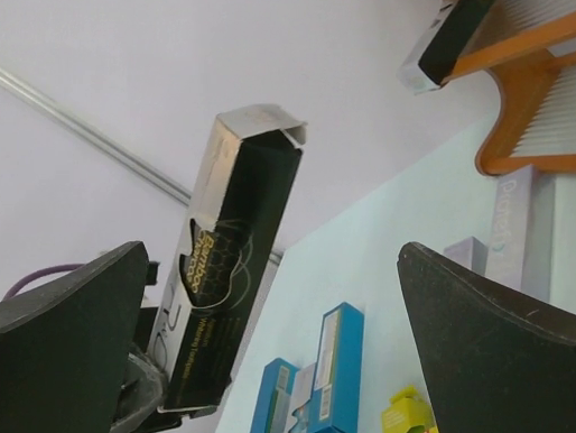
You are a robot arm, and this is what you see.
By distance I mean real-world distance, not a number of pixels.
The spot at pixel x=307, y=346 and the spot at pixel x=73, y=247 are 534 mm apart.
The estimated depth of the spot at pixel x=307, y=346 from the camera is 759 mm.
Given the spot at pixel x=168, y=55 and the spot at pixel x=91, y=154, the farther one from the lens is the spot at pixel x=91, y=154.
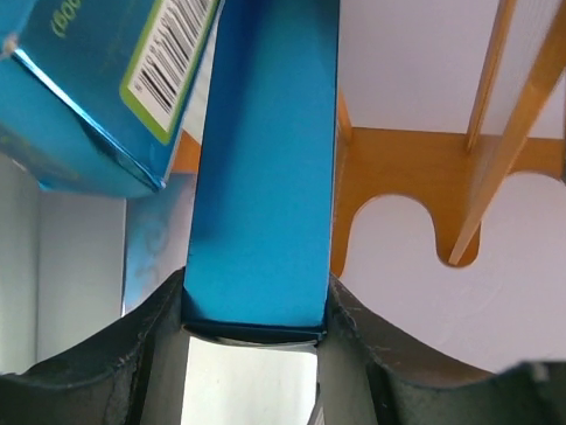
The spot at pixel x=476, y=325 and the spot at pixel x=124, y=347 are 650 mm apart.
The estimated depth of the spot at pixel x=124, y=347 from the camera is 82 mm.
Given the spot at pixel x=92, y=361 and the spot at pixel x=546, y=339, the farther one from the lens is the spot at pixel x=546, y=339.
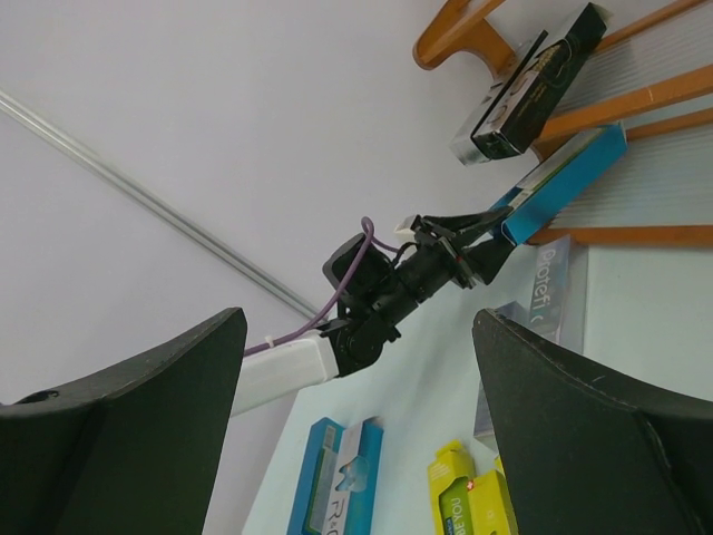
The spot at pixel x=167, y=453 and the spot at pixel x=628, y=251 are 513 mm apart.
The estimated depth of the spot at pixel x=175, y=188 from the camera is 971 mm.
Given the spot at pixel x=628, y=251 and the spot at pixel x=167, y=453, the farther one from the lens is the spot at pixel x=628, y=251.
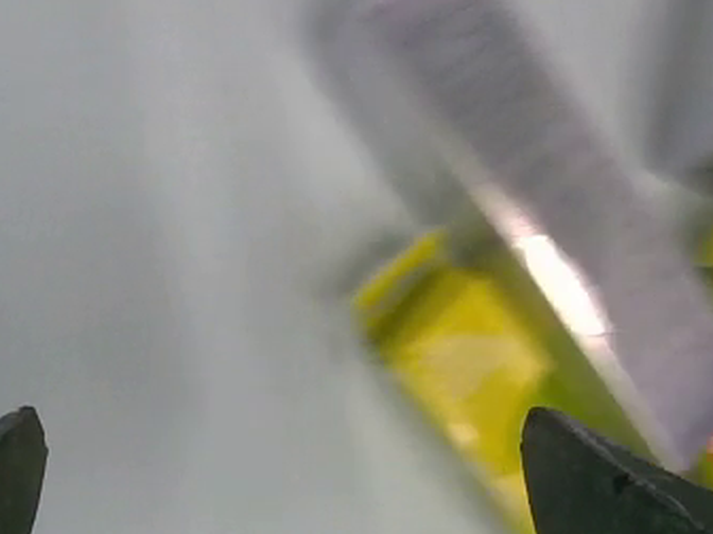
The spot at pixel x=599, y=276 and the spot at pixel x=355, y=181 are 81 mm apart.
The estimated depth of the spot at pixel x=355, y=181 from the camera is 272 mm.
